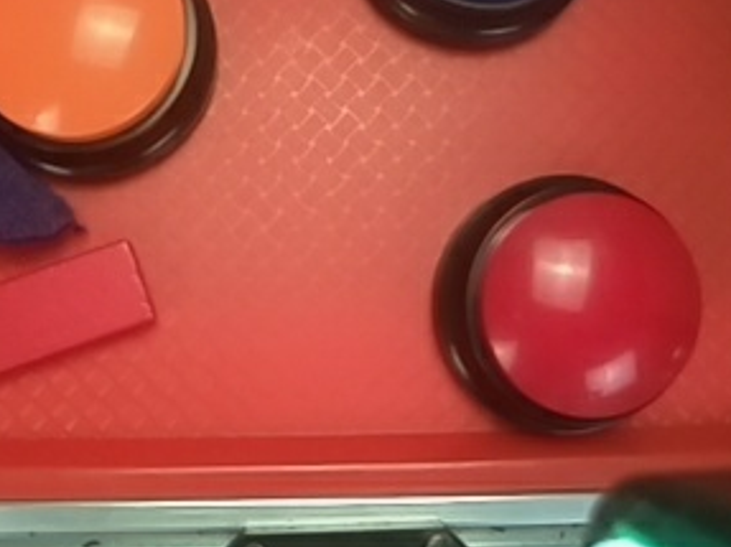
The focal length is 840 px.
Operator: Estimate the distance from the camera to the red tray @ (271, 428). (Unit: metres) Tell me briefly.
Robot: 0.29 meters or so.
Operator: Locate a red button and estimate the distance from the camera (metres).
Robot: (584, 301), 0.27 meters
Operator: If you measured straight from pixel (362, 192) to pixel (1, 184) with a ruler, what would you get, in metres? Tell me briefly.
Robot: Best guess: 0.13 meters.
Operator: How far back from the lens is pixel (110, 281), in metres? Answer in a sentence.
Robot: The depth is 0.28 meters.
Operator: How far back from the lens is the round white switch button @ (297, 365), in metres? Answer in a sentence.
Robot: I don't see a round white switch button.
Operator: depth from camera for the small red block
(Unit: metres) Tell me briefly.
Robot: 0.28 meters from the camera.
